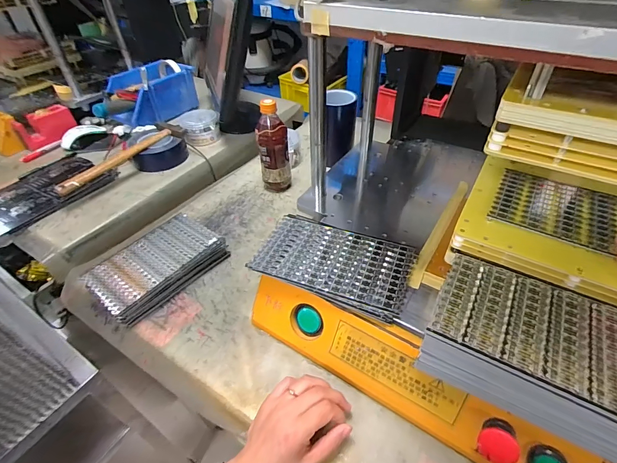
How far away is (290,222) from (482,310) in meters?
0.288

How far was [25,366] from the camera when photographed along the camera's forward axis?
1.533 feet

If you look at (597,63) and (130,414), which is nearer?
(597,63)

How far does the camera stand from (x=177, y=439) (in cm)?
105.7

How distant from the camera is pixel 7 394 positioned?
46.2 cm

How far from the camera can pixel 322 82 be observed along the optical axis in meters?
0.459

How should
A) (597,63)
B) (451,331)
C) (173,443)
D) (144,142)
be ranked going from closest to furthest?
(597,63), (451,331), (144,142), (173,443)

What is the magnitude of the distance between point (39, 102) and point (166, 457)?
1145 millimetres

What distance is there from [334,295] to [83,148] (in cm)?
91.6

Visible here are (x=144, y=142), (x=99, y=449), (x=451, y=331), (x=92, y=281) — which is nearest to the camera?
(x=451, y=331)

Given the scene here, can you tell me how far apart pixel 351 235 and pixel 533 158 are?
0.245 metres

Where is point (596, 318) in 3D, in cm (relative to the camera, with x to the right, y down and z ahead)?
(27.4, 8.3, 32.1)

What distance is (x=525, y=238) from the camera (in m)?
0.378

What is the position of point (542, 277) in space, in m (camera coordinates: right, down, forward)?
(0.252, 0.050, 0.363)

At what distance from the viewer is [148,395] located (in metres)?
1.192

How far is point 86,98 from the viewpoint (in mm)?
1024

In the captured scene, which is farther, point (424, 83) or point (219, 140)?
point (219, 140)

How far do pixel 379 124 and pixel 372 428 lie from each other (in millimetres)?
603

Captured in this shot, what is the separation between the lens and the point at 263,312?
47.6 cm

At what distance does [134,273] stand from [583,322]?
1.904ft

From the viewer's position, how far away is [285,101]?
1.039 m

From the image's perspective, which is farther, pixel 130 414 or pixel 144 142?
pixel 144 142

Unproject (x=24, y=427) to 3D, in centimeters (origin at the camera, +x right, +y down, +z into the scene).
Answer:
(-41.8, 28.8, 49.8)
